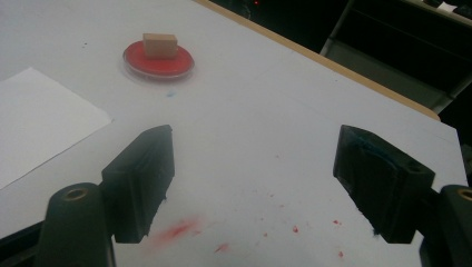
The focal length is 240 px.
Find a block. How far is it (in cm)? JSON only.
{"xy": [161, 46], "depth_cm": 26.6}
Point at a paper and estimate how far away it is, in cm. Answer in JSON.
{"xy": [39, 124], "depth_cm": 19.2}
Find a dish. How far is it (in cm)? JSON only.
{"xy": [158, 62], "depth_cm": 27.2}
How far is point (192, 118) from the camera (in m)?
0.242
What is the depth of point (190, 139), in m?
0.222
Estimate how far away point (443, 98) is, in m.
1.385
